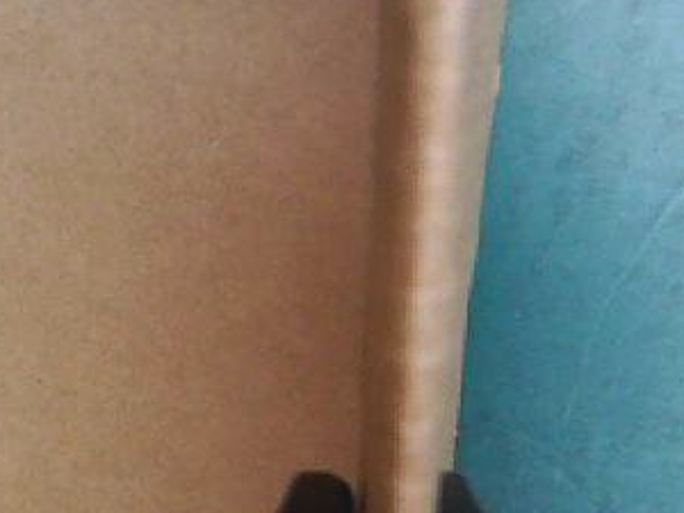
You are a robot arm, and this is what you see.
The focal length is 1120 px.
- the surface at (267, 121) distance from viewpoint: 19 cm
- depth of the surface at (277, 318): 20 cm
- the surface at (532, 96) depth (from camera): 20 cm
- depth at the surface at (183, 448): 20 cm
